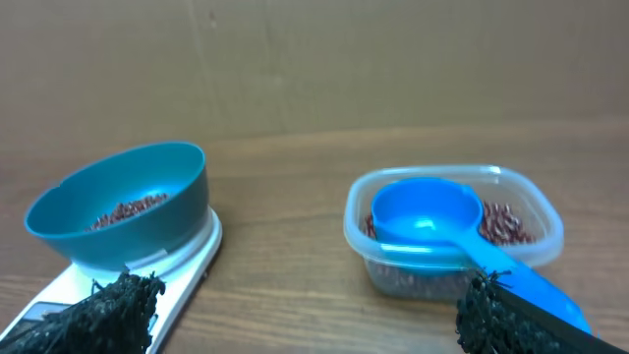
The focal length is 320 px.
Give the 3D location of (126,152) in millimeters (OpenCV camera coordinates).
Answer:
(-223, -27, 382)

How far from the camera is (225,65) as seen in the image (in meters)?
0.587

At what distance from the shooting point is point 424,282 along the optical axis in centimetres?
25.0

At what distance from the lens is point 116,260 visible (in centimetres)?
27.6

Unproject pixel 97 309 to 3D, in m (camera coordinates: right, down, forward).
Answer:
(-0.048, 0.030, 0.071)

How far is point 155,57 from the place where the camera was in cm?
60.3

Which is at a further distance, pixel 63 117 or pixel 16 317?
pixel 63 117

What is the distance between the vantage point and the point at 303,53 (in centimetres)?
55.2

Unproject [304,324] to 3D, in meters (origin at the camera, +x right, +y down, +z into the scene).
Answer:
(-0.006, 0.126, 0.269)

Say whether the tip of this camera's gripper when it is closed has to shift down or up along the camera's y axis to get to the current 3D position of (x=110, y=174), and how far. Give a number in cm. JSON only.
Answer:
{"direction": "up", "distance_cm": 3.6}

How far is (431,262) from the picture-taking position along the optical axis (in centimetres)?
22.4

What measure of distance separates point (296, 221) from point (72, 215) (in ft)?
0.804

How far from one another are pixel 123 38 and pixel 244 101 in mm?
254

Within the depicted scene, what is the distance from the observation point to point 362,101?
0.575 metres

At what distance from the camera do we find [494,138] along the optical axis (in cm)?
49.1

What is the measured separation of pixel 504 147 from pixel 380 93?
21.5 cm

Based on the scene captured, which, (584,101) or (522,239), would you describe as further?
(584,101)

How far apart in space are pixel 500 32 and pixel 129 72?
667 millimetres

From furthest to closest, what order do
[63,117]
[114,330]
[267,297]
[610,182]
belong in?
[63,117] → [610,182] → [267,297] → [114,330]

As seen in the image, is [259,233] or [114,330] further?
[259,233]

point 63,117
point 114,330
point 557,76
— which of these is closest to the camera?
point 114,330

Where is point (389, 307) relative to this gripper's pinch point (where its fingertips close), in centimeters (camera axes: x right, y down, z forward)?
(6.6, 7.7, 17.5)

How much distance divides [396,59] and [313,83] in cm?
14.8

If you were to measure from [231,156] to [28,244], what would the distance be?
310 millimetres

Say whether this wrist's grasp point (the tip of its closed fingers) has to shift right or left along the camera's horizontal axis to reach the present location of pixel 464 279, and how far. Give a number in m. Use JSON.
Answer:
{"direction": "right", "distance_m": 0.117}

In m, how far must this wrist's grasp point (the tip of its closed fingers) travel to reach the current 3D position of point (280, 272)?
0.237

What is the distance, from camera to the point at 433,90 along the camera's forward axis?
21.36 inches
